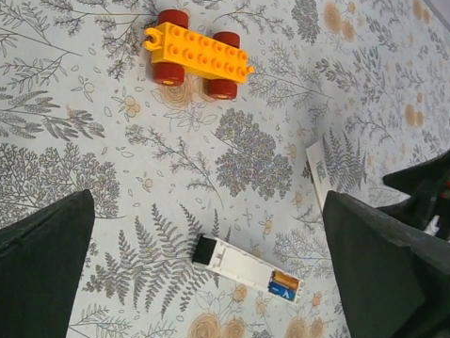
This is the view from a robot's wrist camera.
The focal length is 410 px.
The orange battery: still ahead of the fingertips after they advance 0.041 meters in the direction they face? Write 1 for yes and 0 for no. -> 1
is the gripper right of the orange battery
Write 1 for yes and 0 for no. -> 0
Is the target, the toy car @ 187,52, left or right of where the fingers are? Tell me briefly. -> Left, judging by the image.
How far ahead of the fingertips, along the approach axis, is the toy car @ 187,52? Round it. Tell me briefly. -> Roughly 0.20 meters ahead of the tips.
